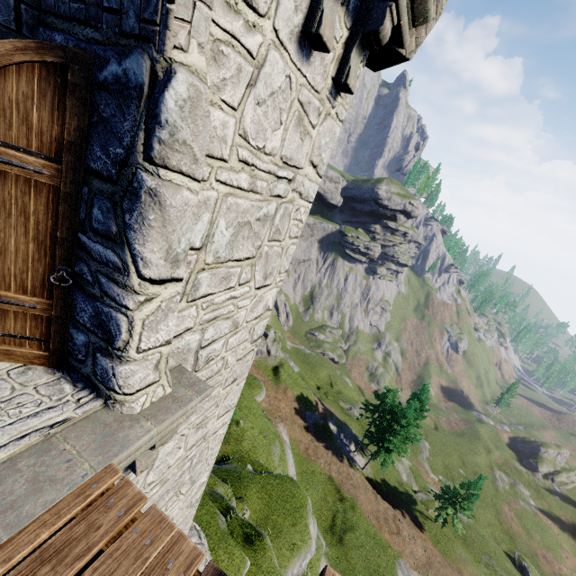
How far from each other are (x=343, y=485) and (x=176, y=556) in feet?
135

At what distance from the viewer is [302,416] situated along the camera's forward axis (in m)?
41.0

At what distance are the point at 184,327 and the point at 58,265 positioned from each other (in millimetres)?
1268

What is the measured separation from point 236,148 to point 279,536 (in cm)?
2051

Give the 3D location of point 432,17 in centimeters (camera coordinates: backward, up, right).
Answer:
(-388, 365, 195)

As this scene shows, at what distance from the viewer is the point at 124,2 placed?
1688 mm

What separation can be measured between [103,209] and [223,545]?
15216mm

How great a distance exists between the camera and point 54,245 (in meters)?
2.33

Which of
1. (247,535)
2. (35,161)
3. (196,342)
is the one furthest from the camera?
(247,535)

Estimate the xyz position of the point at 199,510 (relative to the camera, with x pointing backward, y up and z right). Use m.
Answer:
(-13.02, -10.07, -4.01)

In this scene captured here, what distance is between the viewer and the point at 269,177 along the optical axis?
329cm

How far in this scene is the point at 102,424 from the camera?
2.46 meters

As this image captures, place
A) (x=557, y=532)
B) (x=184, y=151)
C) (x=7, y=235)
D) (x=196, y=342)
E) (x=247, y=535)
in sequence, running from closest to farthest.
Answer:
(x=184, y=151)
(x=7, y=235)
(x=196, y=342)
(x=247, y=535)
(x=557, y=532)

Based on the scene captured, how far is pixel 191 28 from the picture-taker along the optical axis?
1.70m

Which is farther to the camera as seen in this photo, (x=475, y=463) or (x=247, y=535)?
(x=475, y=463)

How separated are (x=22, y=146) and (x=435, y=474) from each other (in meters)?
68.1

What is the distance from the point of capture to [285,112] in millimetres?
2988

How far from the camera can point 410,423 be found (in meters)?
35.9

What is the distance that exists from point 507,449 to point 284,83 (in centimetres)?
9192

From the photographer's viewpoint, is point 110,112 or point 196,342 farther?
point 196,342

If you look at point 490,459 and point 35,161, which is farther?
point 490,459

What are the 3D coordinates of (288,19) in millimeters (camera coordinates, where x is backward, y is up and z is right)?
(-2424, 2261, 4)

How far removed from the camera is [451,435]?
217 ft
